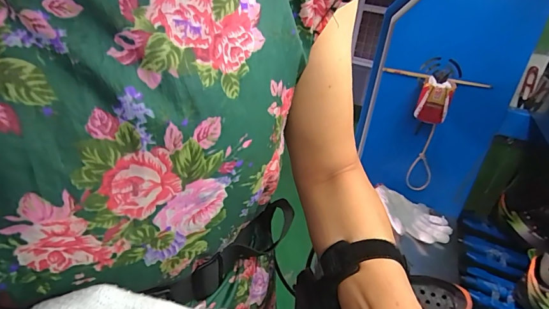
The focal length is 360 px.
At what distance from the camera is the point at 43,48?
15.3 centimetres

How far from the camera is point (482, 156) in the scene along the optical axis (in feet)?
2.800

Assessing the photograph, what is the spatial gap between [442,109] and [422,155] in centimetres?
15.2

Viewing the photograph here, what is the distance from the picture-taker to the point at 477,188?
907 millimetres

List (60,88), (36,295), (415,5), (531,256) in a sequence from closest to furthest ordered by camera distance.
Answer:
(60,88), (36,295), (531,256), (415,5)

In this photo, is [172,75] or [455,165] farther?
[455,165]

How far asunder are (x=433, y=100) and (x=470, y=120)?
0.411 ft

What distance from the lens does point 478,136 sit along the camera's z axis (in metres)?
0.835

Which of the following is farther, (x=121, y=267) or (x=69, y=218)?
(x=121, y=267)

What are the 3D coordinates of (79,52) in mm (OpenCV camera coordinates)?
(-84, -44, 156)

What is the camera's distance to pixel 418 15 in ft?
2.659

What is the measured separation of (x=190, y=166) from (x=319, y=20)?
0.139m

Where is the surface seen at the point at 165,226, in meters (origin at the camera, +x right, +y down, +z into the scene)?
(-0.063, 0.042, 0.208)

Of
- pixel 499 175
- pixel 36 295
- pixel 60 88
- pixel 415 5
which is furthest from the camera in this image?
pixel 499 175

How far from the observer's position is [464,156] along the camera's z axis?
2.828ft

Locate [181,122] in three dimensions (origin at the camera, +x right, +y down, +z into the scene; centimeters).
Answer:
(-4.7, -1.6, 18.2)

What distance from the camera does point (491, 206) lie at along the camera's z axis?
0.976 metres

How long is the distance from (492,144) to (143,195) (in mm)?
894

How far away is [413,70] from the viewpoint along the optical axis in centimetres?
84.1

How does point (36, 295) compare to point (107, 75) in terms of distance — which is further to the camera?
point (36, 295)

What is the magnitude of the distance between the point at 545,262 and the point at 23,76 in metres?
0.871

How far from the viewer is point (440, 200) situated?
0.913 metres

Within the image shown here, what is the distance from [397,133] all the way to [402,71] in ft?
0.506
